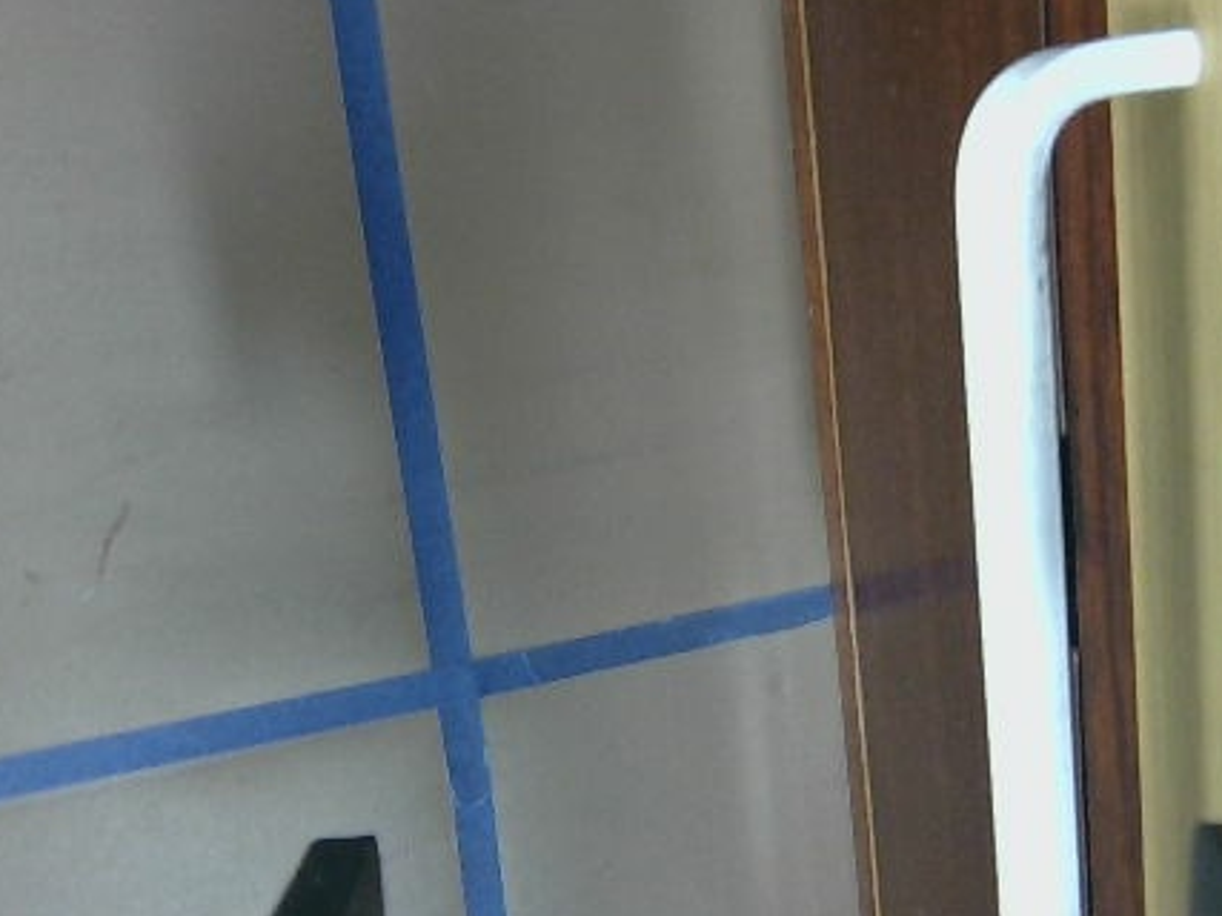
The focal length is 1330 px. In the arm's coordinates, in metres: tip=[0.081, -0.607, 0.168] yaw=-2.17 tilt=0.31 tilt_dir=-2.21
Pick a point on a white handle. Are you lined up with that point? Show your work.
White handle: at (1005, 147)
Going straight down, the gripper lands at: (518, 538)
Offset right in the image ≈ 0.038 m
Offset up in the image ≈ 0.086 m
Image right, in the arm's axes = (cos(yaw), sin(yaw)) = (cos(-2.17), sin(-2.17)) = (-0.564, -0.826)
Image up, in the arm's axes = (-sin(yaw), cos(yaw)) = (0.826, -0.564)
Move = offset right · image right + offset up · image up = 0.038 · (-0.564, -0.826) + 0.086 · (0.826, -0.564) = (0.050, -0.080) m
New position = tip + move = (0.081, -0.607) + (0.050, -0.080) = (0.131, -0.687) m
Length of the move = √(0.050² + (-0.080)²) = 0.094 m
Lined up (within 0.02 m)? 0.094 ≥ 0.02, so no
